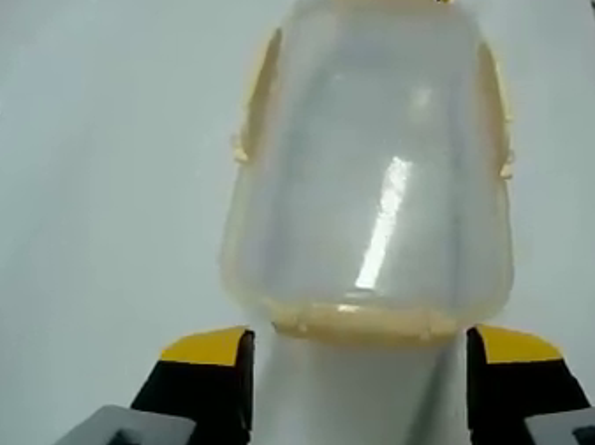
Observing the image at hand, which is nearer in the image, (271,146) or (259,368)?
(259,368)

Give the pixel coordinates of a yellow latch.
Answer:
[254, 97]

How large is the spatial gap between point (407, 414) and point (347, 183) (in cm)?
12.9

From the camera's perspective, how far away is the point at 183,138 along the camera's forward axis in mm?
248

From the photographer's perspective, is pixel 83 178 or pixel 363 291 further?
pixel 83 178

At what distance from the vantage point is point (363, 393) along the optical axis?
0.572 feet

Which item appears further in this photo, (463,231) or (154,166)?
(154,166)

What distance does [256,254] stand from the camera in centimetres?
20.0

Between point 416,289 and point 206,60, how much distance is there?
0.757ft

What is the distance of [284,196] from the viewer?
20.9cm

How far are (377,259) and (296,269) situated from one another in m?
0.04

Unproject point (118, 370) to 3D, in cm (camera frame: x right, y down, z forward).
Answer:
(-11.2, 9.2, 19.6)

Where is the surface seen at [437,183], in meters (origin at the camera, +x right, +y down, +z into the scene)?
(0.078, -0.021, 0.197)

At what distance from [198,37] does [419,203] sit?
23.4 cm

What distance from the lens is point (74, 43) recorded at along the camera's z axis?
32.5 centimetres

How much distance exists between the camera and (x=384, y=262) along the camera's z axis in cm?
18.3

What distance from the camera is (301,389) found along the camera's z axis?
0.18m

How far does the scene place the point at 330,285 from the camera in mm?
183
